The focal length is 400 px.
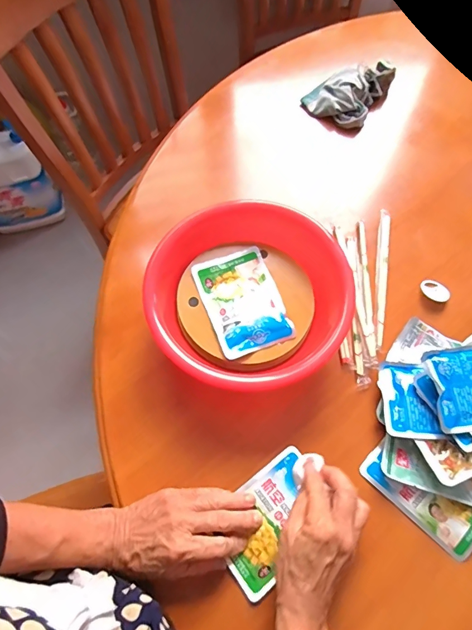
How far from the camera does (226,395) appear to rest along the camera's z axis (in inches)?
18.81

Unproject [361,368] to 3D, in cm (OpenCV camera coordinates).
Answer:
(14.9, 6.4, 48.0)

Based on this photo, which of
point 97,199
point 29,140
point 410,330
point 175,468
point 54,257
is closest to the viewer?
point 175,468

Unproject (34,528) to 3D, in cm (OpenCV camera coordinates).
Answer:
(-16.9, 17.9, 33.8)

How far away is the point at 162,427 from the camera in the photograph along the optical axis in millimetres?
462

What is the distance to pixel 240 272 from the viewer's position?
501 mm

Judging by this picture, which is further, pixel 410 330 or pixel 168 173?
pixel 168 173

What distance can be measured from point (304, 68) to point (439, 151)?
0.888 ft

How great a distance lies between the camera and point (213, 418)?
1.536ft

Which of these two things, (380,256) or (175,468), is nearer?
(175,468)

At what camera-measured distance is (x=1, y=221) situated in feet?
4.513

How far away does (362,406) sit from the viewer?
46.5cm

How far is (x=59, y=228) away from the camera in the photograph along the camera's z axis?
1470mm

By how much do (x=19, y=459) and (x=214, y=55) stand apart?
155.3 centimetres

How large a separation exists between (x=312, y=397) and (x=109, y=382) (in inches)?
9.45

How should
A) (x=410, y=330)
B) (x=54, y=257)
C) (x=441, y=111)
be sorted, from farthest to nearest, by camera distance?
1. (x=54, y=257)
2. (x=441, y=111)
3. (x=410, y=330)

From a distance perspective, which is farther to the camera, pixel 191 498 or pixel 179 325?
pixel 179 325

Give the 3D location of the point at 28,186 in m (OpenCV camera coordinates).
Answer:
(-0.647, -0.400, 1.262)

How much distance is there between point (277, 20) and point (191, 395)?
119.5 cm

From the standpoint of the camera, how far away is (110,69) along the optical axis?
2.725 feet

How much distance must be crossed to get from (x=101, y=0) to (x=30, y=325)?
980 mm

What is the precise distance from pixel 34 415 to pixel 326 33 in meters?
1.226

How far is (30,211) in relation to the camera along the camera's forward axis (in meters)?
1.374
